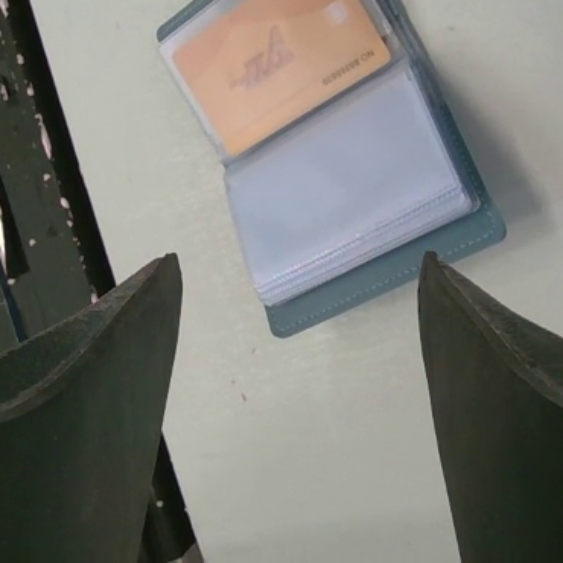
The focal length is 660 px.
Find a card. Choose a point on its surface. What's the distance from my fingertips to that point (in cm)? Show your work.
Where the fingertips would meet: at (296, 272), depth ≈ 14.9 cm
Card: at (291, 46), depth ≈ 27.4 cm
Ahead = object depth − fingertip depth = 27.4 − 14.9 = 12.5 cm
Right of the fingertips ≈ -0.4 cm
Down from the fingertips ≈ -8.0 cm
Straight-line distance = √(ahead² + right² + down²) = √(12.5² + (-0.4)² + (-8.0)²) = 14.8 cm
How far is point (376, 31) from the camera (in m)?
0.262
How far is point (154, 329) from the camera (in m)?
0.123
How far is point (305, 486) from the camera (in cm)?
31.3
